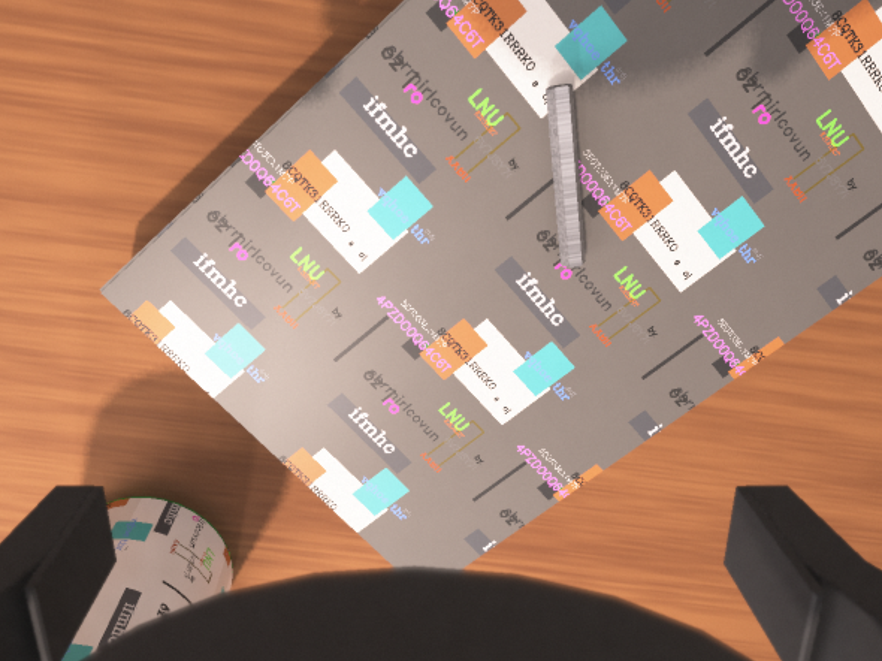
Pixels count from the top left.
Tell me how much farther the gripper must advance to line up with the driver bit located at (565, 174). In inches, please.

I'd say 4.2 in.

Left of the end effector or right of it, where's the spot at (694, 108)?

It's right for the spot at (694, 108).

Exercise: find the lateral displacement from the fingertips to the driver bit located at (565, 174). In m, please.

Around 0.043 m right.

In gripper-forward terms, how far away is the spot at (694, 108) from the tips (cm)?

I'd say 11.5 cm.

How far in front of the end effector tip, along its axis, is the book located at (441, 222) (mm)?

It's 113 mm.

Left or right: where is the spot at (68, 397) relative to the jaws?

Left, I think.

